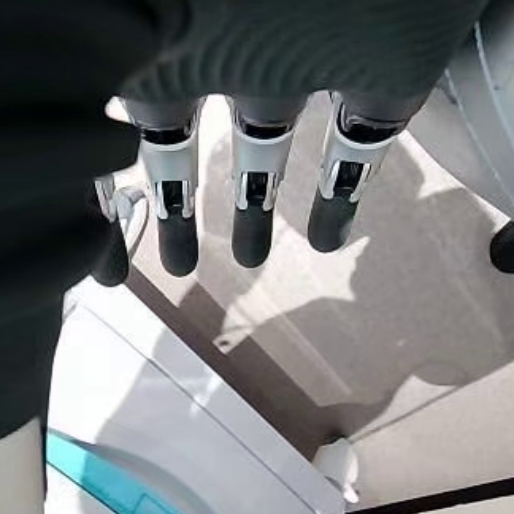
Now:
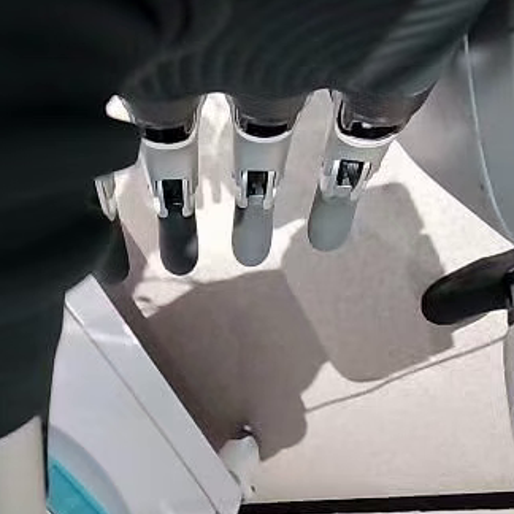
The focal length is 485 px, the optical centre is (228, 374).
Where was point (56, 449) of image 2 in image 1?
[151, 481]
